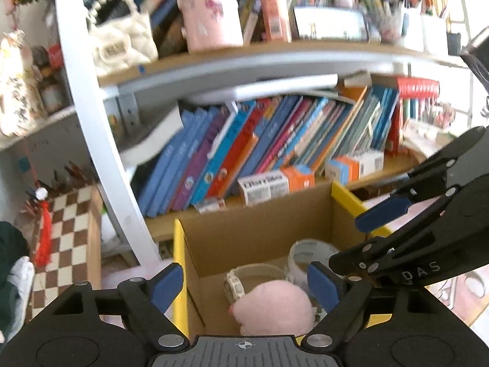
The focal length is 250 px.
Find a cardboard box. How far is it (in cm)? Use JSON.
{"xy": [261, 187], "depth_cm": 46.9}
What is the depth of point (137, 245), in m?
0.421
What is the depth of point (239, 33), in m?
0.320
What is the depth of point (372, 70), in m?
0.639
